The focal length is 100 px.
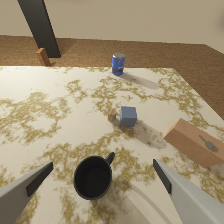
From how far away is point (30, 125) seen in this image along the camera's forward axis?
0.388 m

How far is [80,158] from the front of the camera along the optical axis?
1.055 ft

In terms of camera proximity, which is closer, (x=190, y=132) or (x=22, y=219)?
(x=22, y=219)

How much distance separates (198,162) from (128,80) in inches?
19.64

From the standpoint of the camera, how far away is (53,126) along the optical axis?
0.389 meters

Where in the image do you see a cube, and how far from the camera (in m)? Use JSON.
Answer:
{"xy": [127, 116], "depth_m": 0.368}

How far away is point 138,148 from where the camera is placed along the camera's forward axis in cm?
35.1

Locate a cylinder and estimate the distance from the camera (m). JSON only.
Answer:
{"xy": [111, 115], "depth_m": 0.385}

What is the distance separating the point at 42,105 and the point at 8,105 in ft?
0.454

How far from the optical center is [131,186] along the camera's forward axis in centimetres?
28.0

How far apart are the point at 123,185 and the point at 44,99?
479mm

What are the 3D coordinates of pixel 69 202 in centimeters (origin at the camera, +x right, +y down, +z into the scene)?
(-10.7, 22.6, 25.4)

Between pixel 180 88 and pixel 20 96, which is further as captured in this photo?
pixel 180 88

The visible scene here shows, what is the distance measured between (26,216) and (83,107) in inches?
13.89

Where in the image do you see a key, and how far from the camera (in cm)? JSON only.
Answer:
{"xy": [208, 143], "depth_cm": 28.8}

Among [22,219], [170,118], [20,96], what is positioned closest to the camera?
[22,219]

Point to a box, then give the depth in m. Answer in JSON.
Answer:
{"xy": [195, 144], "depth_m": 0.299}

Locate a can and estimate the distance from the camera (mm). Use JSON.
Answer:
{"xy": [118, 64], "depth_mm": 590}

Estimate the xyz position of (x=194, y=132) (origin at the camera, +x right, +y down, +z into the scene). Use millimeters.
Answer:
(259, 65, 314)

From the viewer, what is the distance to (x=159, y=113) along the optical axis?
0.462m

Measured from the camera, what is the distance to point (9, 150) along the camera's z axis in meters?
0.325

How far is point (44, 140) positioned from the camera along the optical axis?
351mm

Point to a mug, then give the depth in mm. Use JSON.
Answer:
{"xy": [93, 177], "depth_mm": 287}
